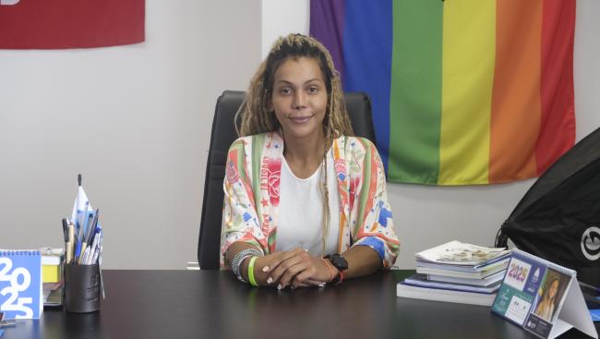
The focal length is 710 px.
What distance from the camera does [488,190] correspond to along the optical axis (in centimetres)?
308

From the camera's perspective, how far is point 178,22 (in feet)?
11.4

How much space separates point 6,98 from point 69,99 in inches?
12.3

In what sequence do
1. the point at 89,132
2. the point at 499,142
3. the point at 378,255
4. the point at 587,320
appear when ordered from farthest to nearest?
the point at 89,132
the point at 499,142
the point at 378,255
the point at 587,320

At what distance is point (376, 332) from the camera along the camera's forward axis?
1.10 metres

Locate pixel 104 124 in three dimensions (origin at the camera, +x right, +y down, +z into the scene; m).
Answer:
(-0.97, -0.22, 3.51)

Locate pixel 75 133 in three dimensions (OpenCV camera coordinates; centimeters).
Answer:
(-112, -18, 351)

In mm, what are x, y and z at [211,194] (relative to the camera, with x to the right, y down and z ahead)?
(-248, 70, 1987)

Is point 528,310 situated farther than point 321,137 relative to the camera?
No

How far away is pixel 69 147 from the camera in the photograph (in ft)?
11.5

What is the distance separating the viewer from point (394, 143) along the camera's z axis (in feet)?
9.86

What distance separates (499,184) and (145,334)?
2279 mm

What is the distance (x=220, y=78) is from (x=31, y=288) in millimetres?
2359

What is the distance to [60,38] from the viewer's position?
3.45m

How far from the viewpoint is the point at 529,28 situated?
9.67 ft

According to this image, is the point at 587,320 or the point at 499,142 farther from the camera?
the point at 499,142

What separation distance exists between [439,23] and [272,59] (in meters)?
1.25

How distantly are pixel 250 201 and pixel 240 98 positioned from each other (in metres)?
0.35

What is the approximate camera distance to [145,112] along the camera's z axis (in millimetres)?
3504

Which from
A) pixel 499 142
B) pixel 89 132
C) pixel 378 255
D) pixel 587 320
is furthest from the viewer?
pixel 89 132

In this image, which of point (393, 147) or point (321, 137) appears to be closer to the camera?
point (321, 137)

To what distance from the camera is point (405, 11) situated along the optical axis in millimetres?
2938

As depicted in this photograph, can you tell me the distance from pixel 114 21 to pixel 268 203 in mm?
1980
